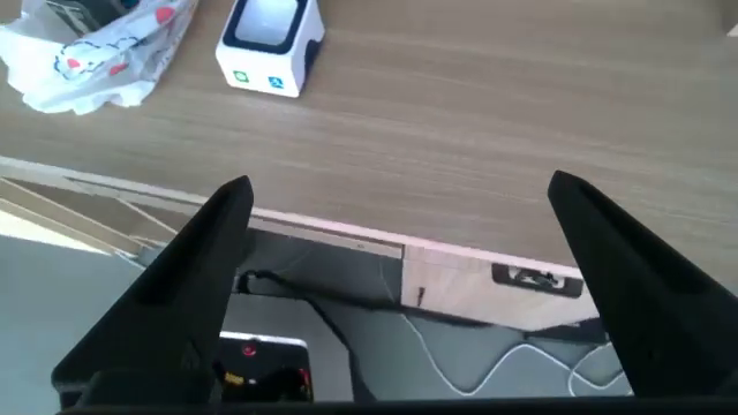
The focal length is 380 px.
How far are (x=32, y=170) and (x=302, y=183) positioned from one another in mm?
342

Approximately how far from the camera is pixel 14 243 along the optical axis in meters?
1.208

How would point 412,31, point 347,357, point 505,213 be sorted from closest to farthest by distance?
point 505,213 → point 412,31 → point 347,357

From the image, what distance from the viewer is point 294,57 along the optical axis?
1.402ft

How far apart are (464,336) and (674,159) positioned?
2.599 ft

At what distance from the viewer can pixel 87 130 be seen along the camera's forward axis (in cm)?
45.0

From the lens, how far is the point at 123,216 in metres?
1.033

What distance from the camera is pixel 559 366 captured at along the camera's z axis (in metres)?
1.028

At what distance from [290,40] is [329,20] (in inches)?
4.33

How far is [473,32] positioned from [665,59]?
238 mm

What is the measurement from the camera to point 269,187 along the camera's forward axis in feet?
1.369

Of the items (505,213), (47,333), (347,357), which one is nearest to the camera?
(505,213)

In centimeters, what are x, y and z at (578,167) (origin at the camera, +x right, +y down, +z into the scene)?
(22.7, -3.8, 41.5)

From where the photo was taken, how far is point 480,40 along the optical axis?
0.485 m

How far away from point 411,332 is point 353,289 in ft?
0.669

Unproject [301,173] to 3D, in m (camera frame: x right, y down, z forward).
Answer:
(-0.079, -0.032, 0.422)

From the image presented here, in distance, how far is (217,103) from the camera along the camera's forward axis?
1.508 feet

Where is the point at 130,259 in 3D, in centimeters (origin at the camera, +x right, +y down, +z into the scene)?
(-75.8, 18.3, 116.6)

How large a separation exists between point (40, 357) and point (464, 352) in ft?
4.027

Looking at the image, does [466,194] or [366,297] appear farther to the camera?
[366,297]

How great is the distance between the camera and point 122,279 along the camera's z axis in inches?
45.13

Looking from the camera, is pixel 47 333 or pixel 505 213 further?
pixel 47 333
